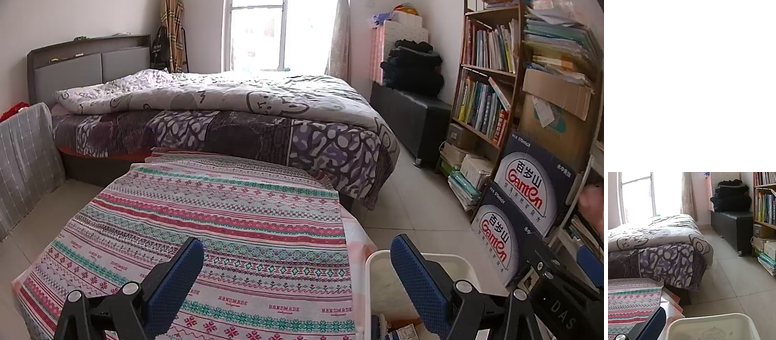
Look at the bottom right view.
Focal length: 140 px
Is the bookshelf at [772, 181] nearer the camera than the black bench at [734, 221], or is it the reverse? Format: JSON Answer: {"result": "bookshelf"}
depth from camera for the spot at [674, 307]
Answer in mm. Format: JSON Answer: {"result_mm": 454}
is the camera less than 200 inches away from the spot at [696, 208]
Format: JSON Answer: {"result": true}
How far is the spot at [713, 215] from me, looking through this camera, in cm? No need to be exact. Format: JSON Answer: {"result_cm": 238}
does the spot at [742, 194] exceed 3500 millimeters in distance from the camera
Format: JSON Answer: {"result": false}
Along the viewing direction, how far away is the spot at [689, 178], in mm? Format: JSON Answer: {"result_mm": 2393}
